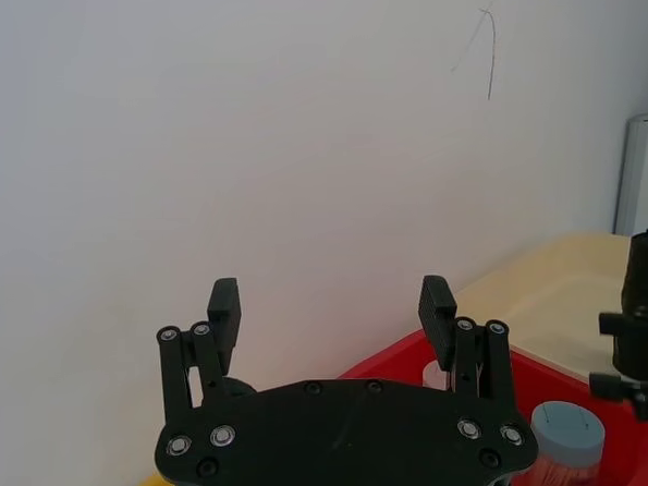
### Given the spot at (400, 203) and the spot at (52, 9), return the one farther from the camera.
The spot at (400, 203)

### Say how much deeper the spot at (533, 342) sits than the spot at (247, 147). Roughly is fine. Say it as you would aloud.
Twenty-three centimetres

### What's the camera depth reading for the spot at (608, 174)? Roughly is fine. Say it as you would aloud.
Eighty centimetres

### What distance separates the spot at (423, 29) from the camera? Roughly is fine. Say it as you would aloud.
Forty-seven centimetres

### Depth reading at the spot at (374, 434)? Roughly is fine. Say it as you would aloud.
Eleven centimetres

